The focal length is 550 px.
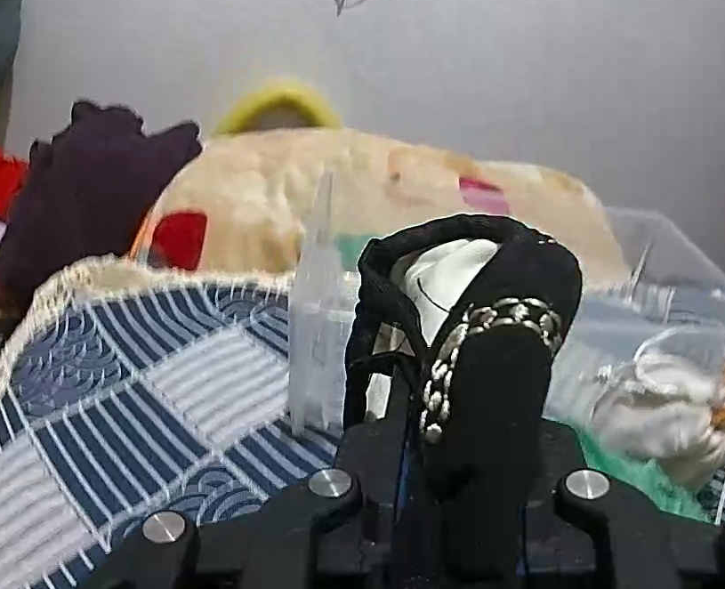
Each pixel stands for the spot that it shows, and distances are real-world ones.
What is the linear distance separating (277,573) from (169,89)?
5.318 feet

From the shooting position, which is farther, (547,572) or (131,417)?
(131,417)

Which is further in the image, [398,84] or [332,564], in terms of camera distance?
[398,84]

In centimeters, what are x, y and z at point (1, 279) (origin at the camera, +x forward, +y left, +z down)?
(60.8, 48.1, -0.6)

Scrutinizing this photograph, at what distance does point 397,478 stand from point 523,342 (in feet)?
0.11

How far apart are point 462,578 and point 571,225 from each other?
2.775ft

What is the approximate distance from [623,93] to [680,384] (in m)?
1.65

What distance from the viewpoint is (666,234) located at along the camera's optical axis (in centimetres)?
35.3

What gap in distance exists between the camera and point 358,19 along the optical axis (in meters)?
1.39

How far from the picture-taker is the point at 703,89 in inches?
60.20

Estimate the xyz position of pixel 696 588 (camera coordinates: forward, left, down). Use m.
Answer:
(0.061, -0.046, 0.045)

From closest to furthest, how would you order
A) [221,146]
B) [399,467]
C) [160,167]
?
[399,467] < [160,167] < [221,146]

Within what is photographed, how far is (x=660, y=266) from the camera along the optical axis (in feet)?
1.18

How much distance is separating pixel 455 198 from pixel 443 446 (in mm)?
729

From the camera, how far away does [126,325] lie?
32.1cm

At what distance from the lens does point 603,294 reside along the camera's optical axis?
15.97 inches

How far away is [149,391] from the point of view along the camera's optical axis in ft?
0.92

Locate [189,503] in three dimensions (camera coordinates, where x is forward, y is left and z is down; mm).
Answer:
(226, 80, 94)

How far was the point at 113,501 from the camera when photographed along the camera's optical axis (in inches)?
8.66

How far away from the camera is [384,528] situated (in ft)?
0.26

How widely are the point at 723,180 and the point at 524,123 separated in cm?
88.9

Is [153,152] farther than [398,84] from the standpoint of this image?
No

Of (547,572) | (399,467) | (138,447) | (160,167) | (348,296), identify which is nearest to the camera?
(547,572)
